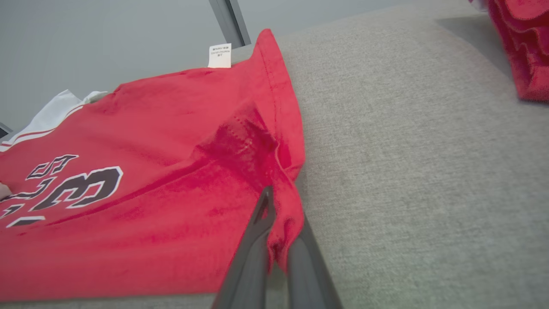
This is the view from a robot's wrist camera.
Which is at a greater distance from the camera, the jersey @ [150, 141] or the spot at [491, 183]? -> Of the jersey @ [150, 141] and the spot at [491, 183], the one farther from the camera is the jersey @ [150, 141].
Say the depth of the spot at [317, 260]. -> Looking through the camera, the spot at [317, 260] is about 6 cm away.
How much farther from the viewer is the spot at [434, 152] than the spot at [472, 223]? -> The camera's distance to the spot at [434, 152] is greater than its distance to the spot at [472, 223] by 2 cm.
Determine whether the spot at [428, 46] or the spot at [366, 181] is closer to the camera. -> Of the two, the spot at [428, 46] and the spot at [366, 181], the one nearest the camera is the spot at [366, 181].
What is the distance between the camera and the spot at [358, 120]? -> In this image, the depth of the spot at [358, 120] is roughly 14 cm.
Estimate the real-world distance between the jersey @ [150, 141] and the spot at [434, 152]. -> Between the jersey @ [150, 141] and the spot at [434, 152], the distance is 20 cm.
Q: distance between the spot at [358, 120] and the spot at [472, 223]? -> A straight line from the spot at [358, 120] to the spot at [472, 223] would be 8 cm long.
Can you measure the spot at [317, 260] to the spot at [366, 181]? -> The direct distance between the spot at [317, 260] and the spot at [366, 181] works out to 6 cm.
